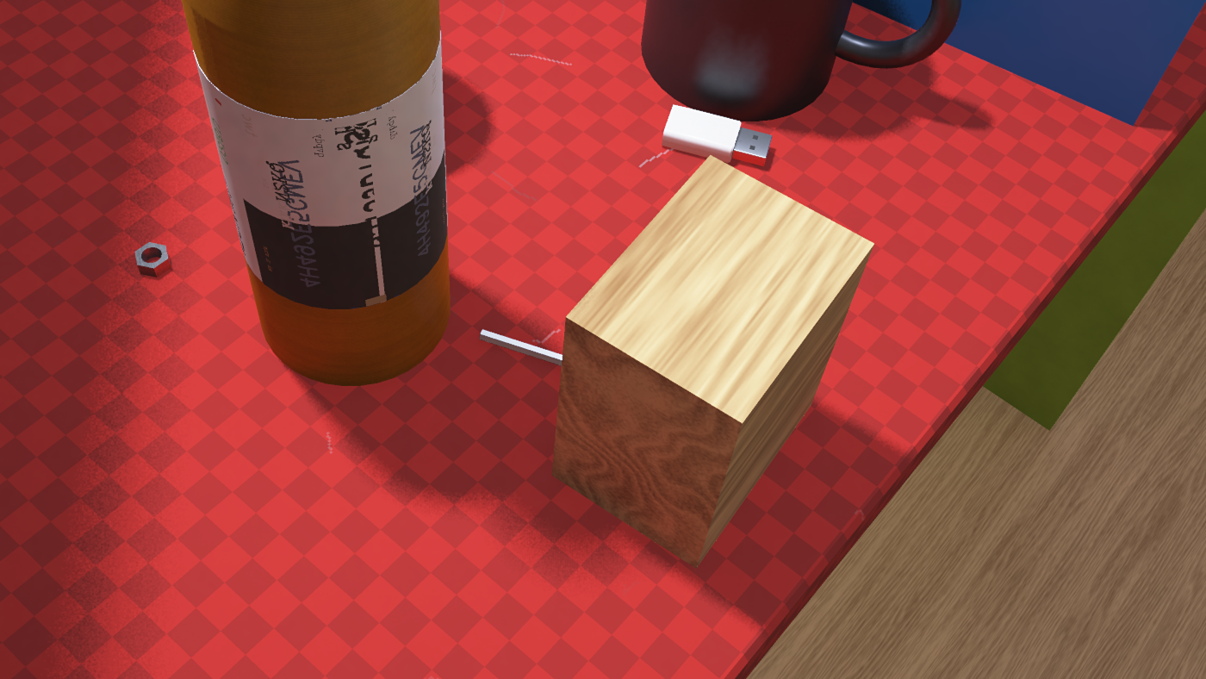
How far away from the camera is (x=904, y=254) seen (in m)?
0.441

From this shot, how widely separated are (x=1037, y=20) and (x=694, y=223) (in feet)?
0.705

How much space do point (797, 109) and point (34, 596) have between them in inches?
11.91

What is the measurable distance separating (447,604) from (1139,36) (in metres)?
0.315

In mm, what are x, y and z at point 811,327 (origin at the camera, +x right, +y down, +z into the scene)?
(52, -3, 320)

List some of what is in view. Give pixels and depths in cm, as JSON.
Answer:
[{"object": "plug", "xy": [714, 137], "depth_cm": 45.5}, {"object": "block", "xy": [700, 355], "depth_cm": 31.2}]

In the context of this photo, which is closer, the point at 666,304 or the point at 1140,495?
the point at 666,304

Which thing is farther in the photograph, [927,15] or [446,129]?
[927,15]

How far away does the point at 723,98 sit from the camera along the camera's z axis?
464 mm

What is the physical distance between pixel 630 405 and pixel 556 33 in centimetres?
21.4

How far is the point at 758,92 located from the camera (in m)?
0.460

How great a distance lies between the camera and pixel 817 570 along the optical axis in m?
0.371

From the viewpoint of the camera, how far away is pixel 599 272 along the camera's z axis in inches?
16.80

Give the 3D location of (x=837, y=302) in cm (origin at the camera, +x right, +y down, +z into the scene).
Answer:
(6.1, -1.0, 33.5)

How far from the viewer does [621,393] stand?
32.5 centimetres

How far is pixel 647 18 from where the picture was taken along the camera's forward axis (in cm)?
47.3

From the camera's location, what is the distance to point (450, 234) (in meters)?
0.431

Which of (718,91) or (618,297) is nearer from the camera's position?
(618,297)
